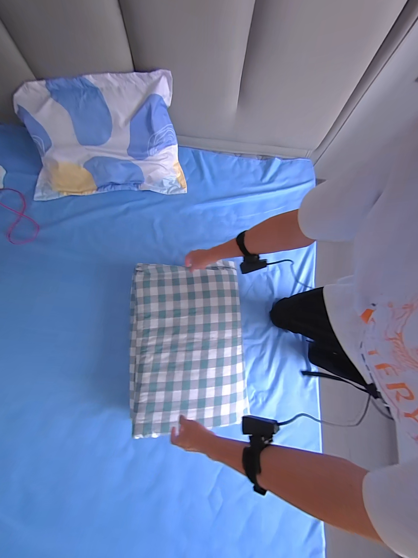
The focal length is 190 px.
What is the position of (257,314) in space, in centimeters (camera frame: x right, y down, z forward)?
(21.9, 16.2, 88.7)

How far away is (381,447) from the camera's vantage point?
1.495 feet

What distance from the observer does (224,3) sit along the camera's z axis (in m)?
0.71

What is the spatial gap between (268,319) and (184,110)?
1.09m

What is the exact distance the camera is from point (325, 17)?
2.563 ft

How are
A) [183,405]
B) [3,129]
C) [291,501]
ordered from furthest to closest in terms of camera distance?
[3,129], [183,405], [291,501]

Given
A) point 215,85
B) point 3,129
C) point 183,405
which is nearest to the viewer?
point 183,405

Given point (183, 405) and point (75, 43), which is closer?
point (183, 405)

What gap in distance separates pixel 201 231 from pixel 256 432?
761 mm

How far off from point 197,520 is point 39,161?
1668 mm

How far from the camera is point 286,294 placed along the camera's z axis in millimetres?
900

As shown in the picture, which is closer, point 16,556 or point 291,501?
point 291,501

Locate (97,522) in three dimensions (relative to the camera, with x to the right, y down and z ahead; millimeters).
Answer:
(-392, 854, 682)

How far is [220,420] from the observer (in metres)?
0.64

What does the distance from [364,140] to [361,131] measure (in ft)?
0.23

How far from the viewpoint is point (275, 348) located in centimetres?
85.8

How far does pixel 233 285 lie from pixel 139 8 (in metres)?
1.15

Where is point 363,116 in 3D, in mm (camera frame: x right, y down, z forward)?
(717, -754, 902)

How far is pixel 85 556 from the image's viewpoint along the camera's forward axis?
671 millimetres

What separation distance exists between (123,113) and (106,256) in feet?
1.96

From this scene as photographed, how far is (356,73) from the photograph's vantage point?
1.04 meters

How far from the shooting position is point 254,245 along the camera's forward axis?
0.48m

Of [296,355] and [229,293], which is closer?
[229,293]
